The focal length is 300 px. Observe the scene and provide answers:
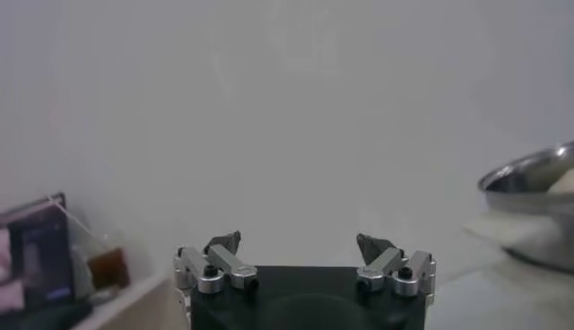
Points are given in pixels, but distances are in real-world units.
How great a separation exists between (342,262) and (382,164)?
0.23m

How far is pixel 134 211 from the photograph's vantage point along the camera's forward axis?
69.5cm

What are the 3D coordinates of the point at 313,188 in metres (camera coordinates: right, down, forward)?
(0.054, 0.049, 0.643)

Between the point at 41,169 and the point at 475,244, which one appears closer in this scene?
the point at 475,244

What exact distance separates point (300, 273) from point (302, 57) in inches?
21.86

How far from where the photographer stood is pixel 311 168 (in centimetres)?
64.1

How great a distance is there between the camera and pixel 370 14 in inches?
24.35

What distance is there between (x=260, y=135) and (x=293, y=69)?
0.527 feet

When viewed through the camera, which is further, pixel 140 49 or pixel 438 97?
pixel 140 49

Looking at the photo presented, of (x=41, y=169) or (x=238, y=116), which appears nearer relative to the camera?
(x=238, y=116)

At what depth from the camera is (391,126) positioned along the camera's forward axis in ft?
2.02

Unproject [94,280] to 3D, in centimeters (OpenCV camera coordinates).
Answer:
(-41.4, 24.3, 62.4)

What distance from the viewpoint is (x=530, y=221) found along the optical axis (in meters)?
0.27

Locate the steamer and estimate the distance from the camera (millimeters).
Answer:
[529, 171], 385 millimeters

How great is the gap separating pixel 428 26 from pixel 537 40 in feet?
0.69

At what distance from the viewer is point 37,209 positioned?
0.69 meters

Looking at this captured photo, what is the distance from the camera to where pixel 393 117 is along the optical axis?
2.022 ft

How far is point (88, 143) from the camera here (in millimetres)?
703
